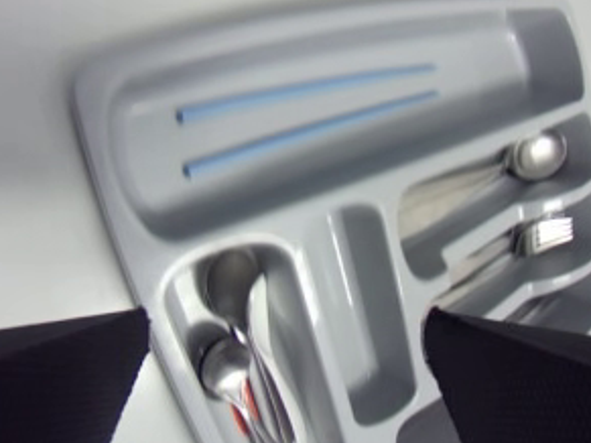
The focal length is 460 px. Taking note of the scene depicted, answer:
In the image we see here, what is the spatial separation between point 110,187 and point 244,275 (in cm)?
7.5

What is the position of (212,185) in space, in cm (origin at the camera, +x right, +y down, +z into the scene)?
(-4.1, -1.7, 22.4)

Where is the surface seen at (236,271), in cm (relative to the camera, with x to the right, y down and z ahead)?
(-2.7, 2.3, 21.4)

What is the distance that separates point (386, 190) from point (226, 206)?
7.8 centimetres

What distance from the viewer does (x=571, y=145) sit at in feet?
1.085

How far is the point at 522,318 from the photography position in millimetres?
357

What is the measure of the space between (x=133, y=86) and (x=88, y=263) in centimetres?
8.3

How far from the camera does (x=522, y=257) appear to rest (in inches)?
13.70

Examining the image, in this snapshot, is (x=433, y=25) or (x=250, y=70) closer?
(x=250, y=70)

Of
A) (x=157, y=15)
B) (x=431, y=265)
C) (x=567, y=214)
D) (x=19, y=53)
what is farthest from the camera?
(x=567, y=214)

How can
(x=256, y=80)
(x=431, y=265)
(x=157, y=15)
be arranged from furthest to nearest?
(x=431, y=265)
(x=256, y=80)
(x=157, y=15)

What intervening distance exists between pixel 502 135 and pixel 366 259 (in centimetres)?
11.3

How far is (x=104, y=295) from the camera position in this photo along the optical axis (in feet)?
0.666

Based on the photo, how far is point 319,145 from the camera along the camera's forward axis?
0.252 meters

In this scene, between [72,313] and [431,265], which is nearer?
[72,313]

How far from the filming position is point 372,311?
24.9cm

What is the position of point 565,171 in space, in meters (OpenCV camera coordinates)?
(0.224, -0.039, 0.335)

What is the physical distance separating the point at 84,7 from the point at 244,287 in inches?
6.14

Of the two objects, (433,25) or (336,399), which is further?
(433,25)

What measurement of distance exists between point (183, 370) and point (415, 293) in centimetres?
12.2

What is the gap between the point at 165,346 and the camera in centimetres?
18.6

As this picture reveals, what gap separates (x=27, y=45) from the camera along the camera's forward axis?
176 mm

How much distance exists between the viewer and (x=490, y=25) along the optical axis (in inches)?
12.43
